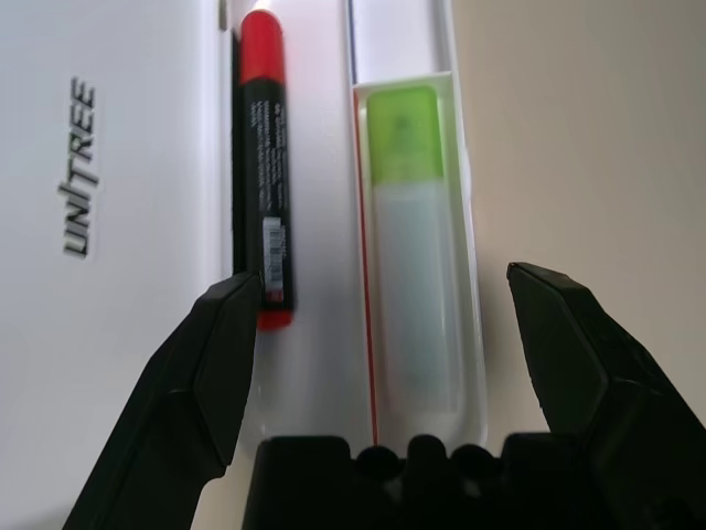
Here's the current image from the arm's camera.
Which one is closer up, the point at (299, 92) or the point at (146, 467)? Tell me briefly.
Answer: I'd say the point at (146, 467).
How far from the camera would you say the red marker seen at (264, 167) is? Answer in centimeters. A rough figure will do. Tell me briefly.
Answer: Its depth is about 16cm.
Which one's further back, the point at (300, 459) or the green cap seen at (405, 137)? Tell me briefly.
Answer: It would be the green cap seen at (405, 137).
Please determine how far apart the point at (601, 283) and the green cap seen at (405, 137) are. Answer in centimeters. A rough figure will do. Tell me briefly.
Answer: It's about 8cm.
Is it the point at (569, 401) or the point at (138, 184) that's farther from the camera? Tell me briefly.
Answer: The farther one is the point at (138, 184).
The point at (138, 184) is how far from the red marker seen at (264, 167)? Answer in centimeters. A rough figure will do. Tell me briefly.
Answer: Around 4cm, point to point.
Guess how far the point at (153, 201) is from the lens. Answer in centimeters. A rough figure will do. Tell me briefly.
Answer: Roughly 14cm.
